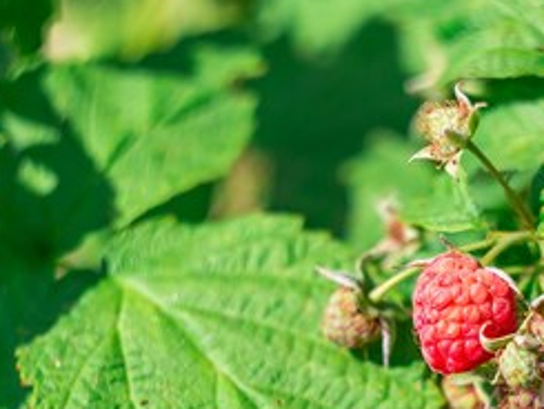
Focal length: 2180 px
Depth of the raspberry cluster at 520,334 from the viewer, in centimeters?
33.9 cm.
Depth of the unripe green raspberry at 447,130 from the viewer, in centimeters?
34.7 cm.
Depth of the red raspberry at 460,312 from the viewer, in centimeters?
34.0 cm.
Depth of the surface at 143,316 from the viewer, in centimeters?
40.1 cm.
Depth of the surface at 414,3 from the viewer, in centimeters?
43.4 cm.
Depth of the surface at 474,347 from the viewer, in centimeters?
34.1 cm.
